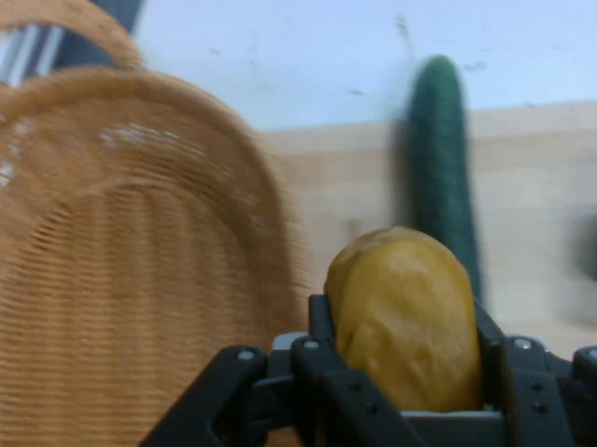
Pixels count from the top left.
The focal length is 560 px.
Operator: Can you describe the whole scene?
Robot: A black robotic gripper is holding a smooth, rounded item that looks like a fruit or vegetable. On the left is an empty-looking woven basket with a handle, and a long cucumber lies on the pale wooden surface behind the gripper. The background is blurry, with a whitish area beyond the wood.
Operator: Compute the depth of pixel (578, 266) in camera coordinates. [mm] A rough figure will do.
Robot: approximately 330 millimeters
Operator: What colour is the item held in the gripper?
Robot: It is a yellowish-orange colour.
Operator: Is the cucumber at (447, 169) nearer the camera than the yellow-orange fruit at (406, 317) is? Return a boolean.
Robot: false
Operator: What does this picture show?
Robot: A black gripper holds a rounded piece of produce above a light wooden surface, with a wicker basket and a cucumber nearby.
